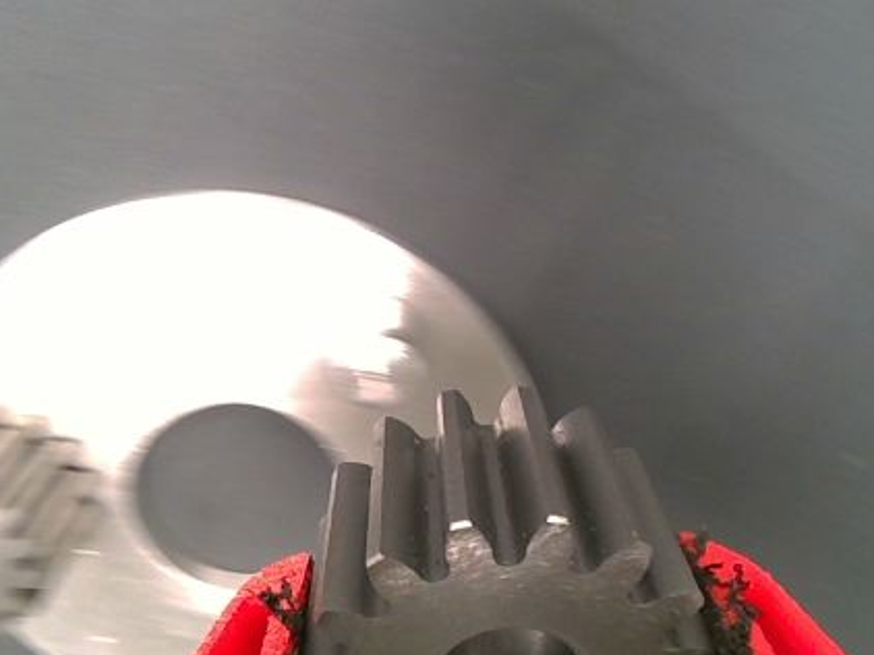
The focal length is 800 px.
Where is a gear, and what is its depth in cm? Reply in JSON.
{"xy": [504, 614], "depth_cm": 7.5}
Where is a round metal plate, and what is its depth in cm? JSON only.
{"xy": [150, 311], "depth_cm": 15.9}
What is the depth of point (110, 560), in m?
0.183
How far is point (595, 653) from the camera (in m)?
0.077
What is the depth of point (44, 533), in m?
0.155
